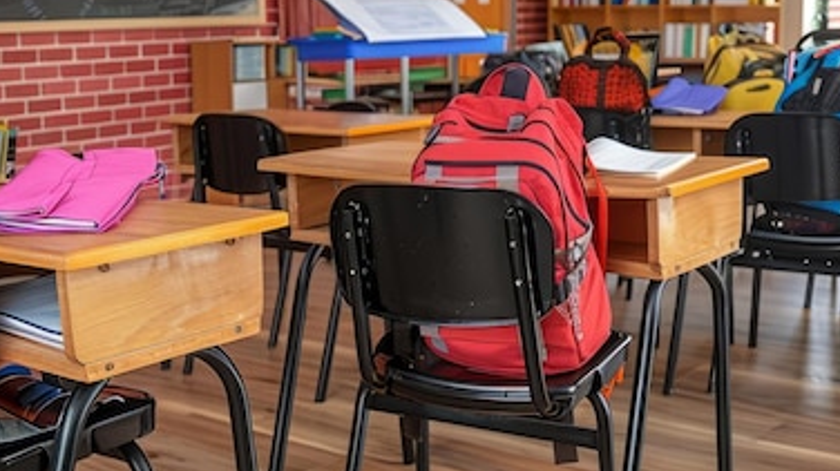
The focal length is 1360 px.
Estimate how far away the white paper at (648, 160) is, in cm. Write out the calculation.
Opposite edges: (586, 144), (689, 162)
True span ≈ 20.7 cm
Span in the image = √((689 − 586)² + (162 − 144)²) = 105 px
Depth = focal length × true span / span in the image = 1360 × 20.7 / 105 = 268.1 cm
